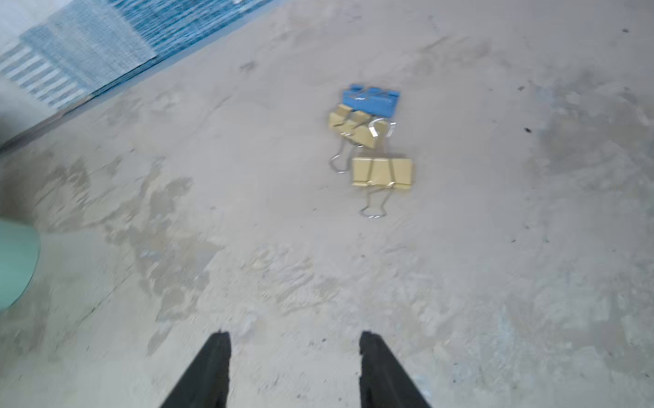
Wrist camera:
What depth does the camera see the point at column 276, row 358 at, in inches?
Roughly 10.8 in.
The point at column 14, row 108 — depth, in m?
0.433 m or so.
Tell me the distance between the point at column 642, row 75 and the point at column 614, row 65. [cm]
approx 1.9 cm
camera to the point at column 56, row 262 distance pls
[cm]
That's 36.3 cm.
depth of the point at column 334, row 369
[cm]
That's 26.3 cm.
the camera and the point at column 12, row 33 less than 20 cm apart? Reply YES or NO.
NO
